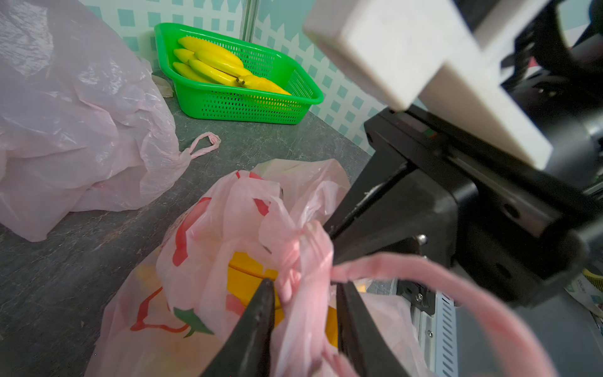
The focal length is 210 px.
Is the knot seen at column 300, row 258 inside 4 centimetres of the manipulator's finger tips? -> yes
